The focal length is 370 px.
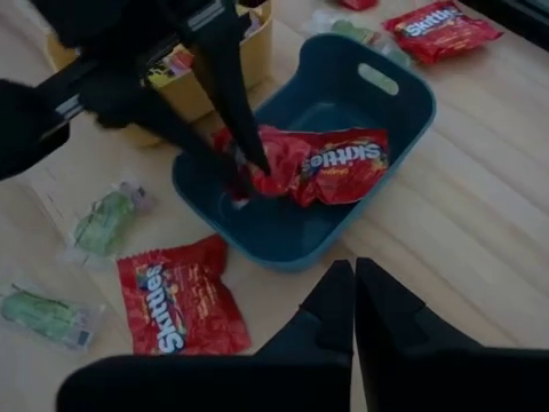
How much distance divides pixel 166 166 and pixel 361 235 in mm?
156

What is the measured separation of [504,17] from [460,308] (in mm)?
259

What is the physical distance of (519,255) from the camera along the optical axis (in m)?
0.233

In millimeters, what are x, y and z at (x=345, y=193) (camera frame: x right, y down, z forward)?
(47, -8, 242)

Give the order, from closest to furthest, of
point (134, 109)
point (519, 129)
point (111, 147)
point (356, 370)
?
point (134, 109) < point (356, 370) < point (519, 129) < point (111, 147)

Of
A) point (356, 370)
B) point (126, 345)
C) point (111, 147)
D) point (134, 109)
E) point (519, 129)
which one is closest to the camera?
point (134, 109)

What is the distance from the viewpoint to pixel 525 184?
0.251 m

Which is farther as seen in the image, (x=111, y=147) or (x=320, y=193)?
(x=111, y=147)

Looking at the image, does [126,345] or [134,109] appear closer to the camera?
[134,109]

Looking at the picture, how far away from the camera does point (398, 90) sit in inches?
9.70

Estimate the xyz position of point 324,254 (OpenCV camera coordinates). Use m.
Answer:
(0.034, 0.033, 0.250)

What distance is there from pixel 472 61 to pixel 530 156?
97mm

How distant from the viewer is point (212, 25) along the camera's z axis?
172 millimetres

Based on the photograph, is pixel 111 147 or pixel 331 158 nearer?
pixel 331 158

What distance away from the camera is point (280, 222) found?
0.263 metres

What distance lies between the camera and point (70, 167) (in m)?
0.303

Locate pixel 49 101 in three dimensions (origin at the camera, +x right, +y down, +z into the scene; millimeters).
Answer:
(-97, -46, 171)

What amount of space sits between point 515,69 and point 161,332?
1.099ft

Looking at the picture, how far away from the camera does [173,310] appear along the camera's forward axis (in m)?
0.236

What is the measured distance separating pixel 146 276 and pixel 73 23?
0.507ft

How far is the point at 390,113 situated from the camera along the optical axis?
261mm

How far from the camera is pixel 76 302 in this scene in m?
0.257

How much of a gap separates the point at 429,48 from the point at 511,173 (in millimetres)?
119
